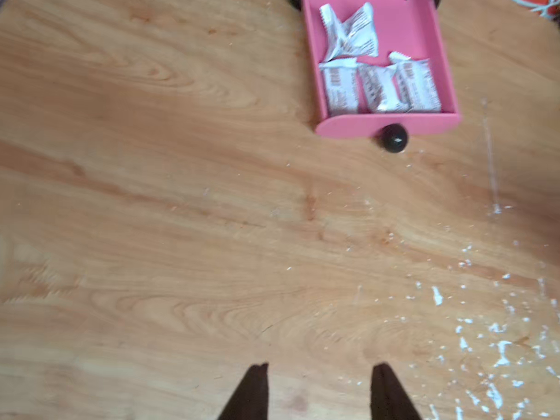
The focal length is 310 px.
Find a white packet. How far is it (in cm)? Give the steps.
Location: (351, 34)
Endpoints: (326, 32), (374, 29)
Apparent span = √((374 − 326)² + (32 − 29)²) = 48 px
Actual span ≈ 5.8 cm
Depth = focal length × actual span / apparent span = 310 × 5.8 / 48 = 37.5 cm
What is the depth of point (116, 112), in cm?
29.0
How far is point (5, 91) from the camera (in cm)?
27.0
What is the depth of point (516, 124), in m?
0.44
